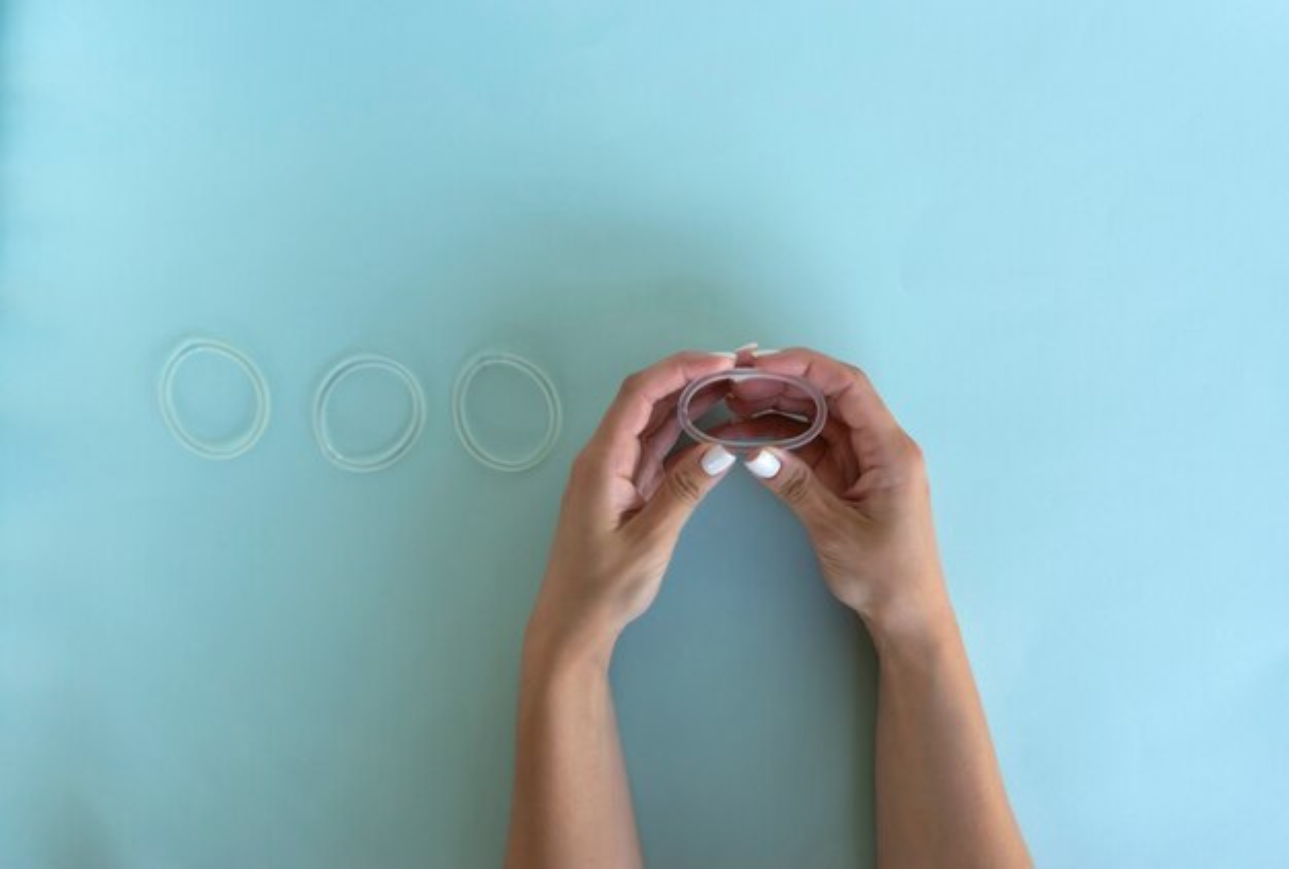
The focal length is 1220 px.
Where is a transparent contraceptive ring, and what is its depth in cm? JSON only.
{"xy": [744, 377], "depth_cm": 45.6}
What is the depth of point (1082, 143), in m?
0.49
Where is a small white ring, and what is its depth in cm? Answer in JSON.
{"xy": [173, 412], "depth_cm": 50.5}
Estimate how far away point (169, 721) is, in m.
0.51
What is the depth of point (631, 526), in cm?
45.3
